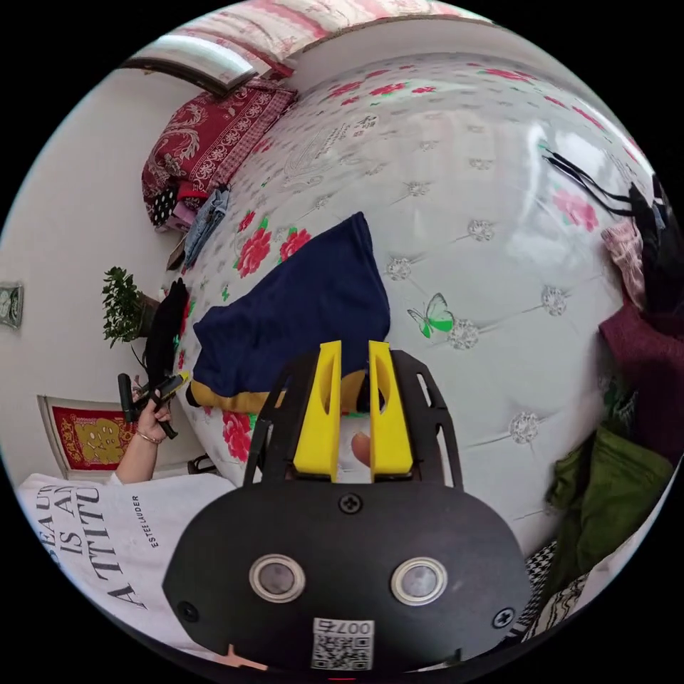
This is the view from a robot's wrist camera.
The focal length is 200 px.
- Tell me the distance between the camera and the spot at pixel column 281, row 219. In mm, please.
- Approx. 421 millimetres.
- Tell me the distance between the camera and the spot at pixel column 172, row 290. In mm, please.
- Approx. 693 millimetres.
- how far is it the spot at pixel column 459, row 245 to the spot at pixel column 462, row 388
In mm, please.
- Approx. 176 millimetres.
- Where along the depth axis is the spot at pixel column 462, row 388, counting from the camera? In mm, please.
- Approx. 192 millimetres.
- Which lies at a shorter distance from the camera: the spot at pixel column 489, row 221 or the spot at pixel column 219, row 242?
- The spot at pixel column 489, row 221.
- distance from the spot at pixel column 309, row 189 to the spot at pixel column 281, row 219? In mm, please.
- Approx. 102 millimetres.
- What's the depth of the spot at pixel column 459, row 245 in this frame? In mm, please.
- Approx. 209 millimetres.
